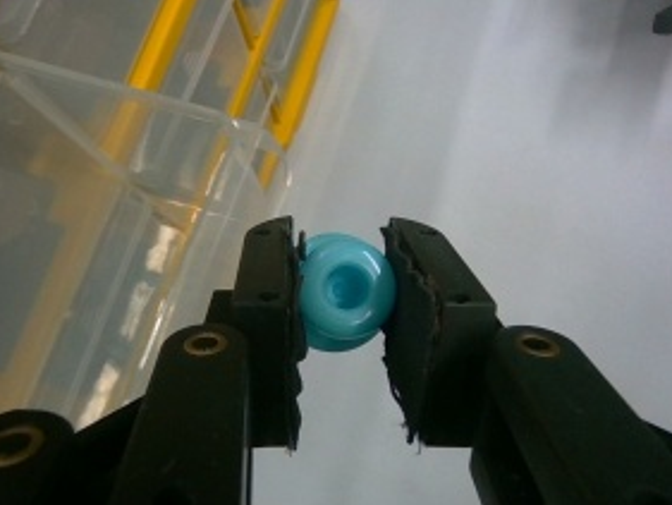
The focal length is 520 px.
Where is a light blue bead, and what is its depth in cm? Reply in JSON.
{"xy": [350, 288], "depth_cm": 9.8}
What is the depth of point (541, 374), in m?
0.066
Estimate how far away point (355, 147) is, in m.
0.426
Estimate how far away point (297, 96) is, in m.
0.418
